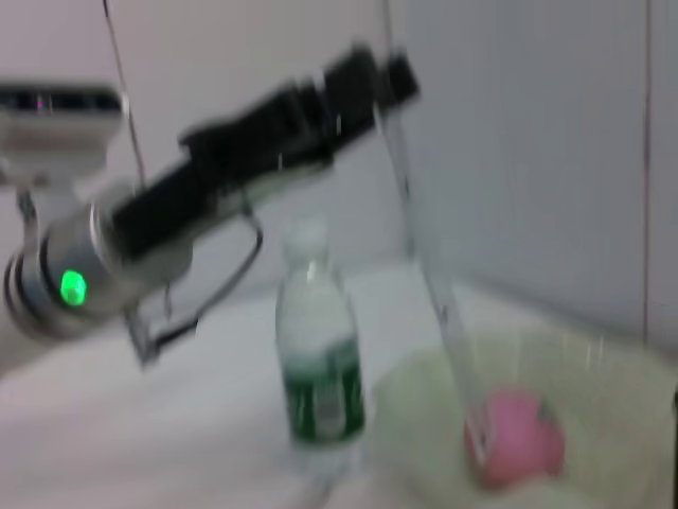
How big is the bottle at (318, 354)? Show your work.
Actual size ≈ 18.6 cm
Opposite edges: (306, 220), (330, 476)
Size in pixels = √((330 - 306)² + (476 - 220)²) = 257 px
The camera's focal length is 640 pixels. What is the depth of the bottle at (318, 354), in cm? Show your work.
Depth = focal length × actual size / size in pixels = 640 × 18.6 / 257 = 46.3 cm
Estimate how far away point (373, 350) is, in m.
0.67
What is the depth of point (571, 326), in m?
0.69
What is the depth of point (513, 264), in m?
0.76
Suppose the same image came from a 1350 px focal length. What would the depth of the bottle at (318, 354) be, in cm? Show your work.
Depth = focal length × actual size / size in pixels = 1350 × 18.6 / 257 = 97.7 cm
